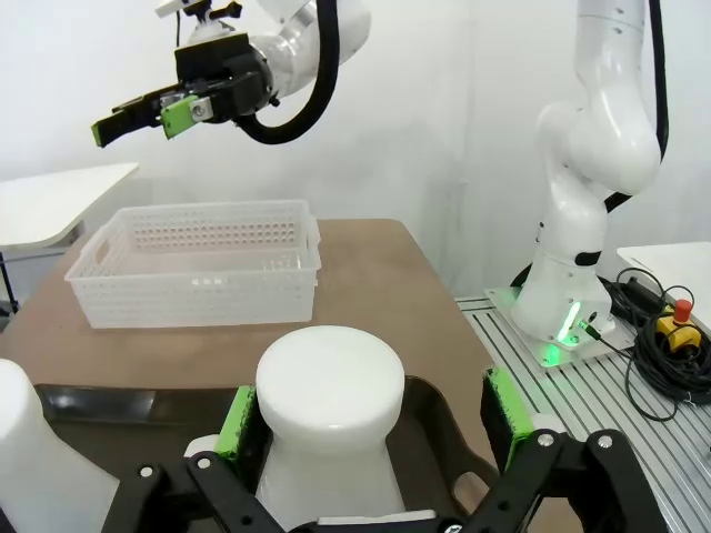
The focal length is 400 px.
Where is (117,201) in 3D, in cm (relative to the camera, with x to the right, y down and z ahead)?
(-77.5, -23.1, 114.2)

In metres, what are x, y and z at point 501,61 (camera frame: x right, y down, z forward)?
(0.510, -0.734, 1.206)

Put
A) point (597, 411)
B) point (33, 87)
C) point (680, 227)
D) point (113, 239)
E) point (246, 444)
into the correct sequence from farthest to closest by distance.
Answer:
point (680, 227), point (33, 87), point (597, 411), point (113, 239), point (246, 444)

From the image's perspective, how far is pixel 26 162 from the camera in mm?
988

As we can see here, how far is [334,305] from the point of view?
0.47m

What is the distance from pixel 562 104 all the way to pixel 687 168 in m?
1.41

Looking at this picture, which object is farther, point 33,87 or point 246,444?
point 33,87

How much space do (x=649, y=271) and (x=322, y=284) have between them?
2.900 feet

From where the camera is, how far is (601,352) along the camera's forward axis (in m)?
0.66

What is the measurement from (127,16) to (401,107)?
3.029 feet

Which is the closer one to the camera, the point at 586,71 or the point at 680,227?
the point at 586,71

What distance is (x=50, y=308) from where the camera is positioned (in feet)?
1.34

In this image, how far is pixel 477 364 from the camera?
0.40 m

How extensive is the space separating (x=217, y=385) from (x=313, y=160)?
1.03m

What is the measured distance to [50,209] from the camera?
69.5 centimetres

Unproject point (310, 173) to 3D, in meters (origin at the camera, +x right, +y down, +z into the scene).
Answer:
(-0.145, -0.321, 1.279)

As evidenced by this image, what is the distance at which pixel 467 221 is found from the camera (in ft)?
5.04

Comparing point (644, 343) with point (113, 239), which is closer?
point (113, 239)

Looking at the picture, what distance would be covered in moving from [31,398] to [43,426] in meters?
0.01

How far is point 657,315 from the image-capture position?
0.71 meters

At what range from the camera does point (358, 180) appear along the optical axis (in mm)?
1333

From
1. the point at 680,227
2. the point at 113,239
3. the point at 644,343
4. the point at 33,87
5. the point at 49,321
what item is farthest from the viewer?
the point at 680,227

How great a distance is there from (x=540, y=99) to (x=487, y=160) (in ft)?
1.07
